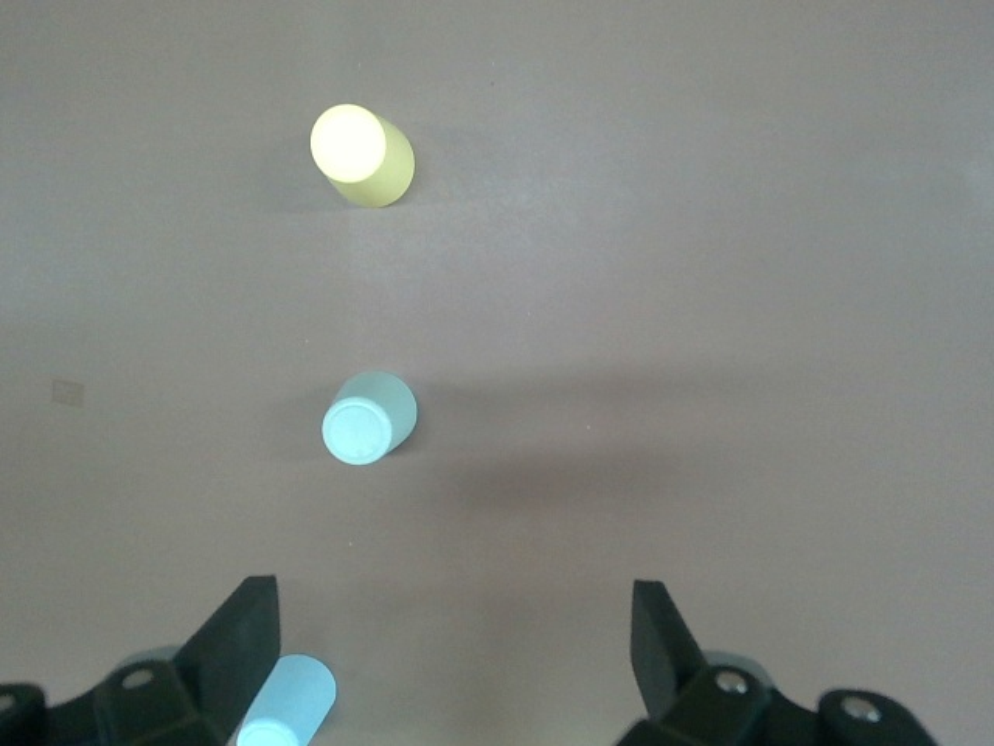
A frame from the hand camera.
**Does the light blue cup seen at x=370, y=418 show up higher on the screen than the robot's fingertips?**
yes

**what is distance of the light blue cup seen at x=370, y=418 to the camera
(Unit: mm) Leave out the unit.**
480

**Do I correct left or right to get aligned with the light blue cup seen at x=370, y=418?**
left

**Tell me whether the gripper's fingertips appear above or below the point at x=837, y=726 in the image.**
above

